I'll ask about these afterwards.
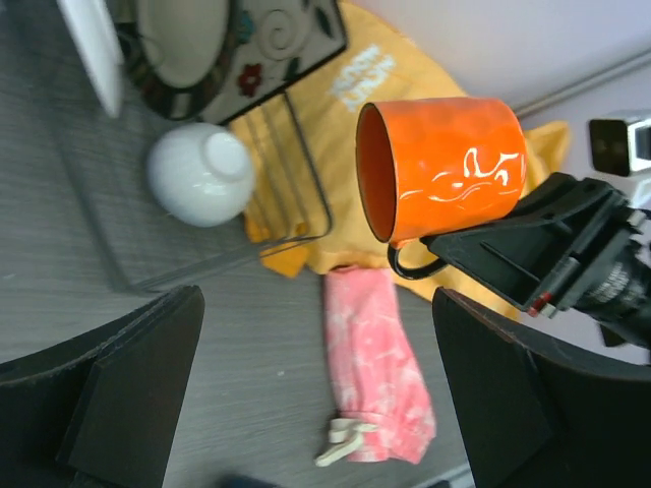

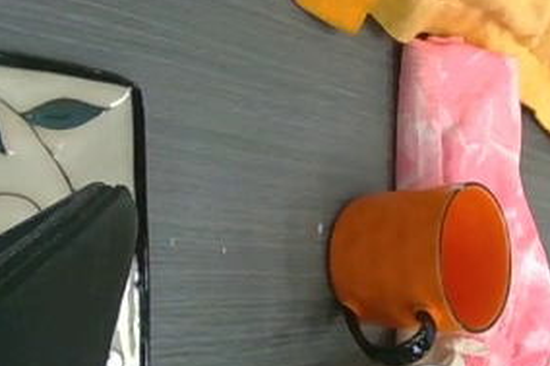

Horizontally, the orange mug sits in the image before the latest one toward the right.
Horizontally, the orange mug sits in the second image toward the right.
